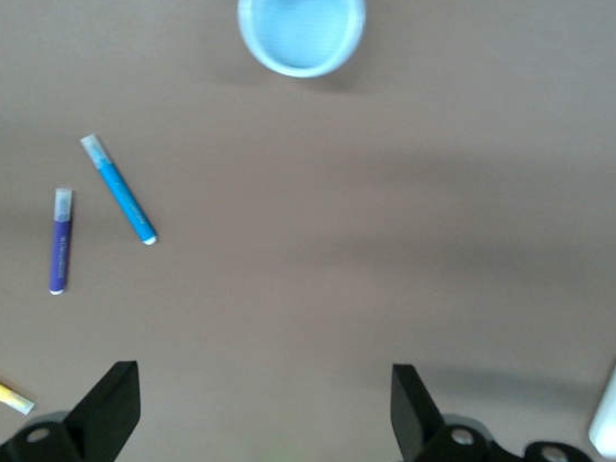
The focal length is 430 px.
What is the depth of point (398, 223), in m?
0.479
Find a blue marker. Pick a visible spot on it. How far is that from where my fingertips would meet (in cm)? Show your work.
Where the fingertips would meet: pixel (270, 374), depth: about 16.4 cm
Blue marker: pixel (110, 173), depth: about 45.4 cm
Ahead = object depth - fingertip depth = 45.4 - 16.4 = 29.0 cm
Right of the fingertips: about -18.9 cm
Down from the fingertips: about -10.8 cm
Total distance = sqrt(ahead^2 + right^2 + down^2) = sqrt(29.0^2 + (-18.9)^2 + (-10.8)^2) = 36.3 cm
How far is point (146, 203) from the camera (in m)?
0.473
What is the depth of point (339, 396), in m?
0.563
